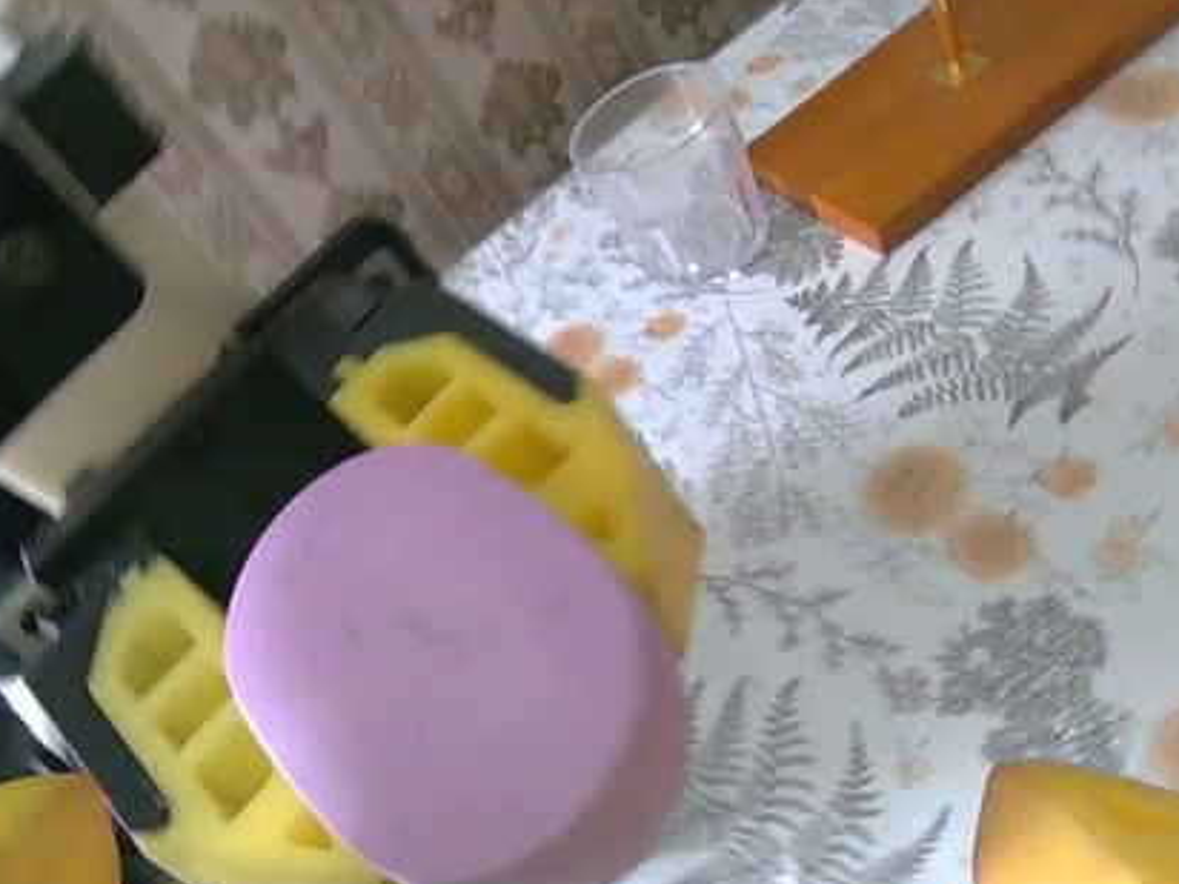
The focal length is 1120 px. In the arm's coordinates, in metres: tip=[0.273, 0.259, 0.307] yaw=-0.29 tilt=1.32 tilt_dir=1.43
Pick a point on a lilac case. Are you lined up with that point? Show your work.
Lilac case: pixel (459, 673)
Going straight down, the gripper lands: below the picture
Gap right in the picture ≈ -0.013 m
Gap up in the picture ≈ 0.021 m
Picture right, in the arm's axes = (cos(yaw), sin(yaw)) = (cos(-0.29), sin(-0.29)) = (0.958, -0.286)
Picture up, in the arm's axes = (-sin(yaw), cos(yaw)) = (0.286, 0.958)
Move = gap right × picture right + gap up × picture up = -0.013 × (0.958, -0.286) + 0.021 × (0.286, 0.958) = (-0.006, 0.024) m
Goal = tip + move = (0.273, 0.259) + (-0.006, 0.024) = (0.267, 0.283) m
Distance to move = √((-0.006)² + 0.024²) = 0.025 m
Lined up (within 0.02 m)? 0.025 ≥ 0.02, so no
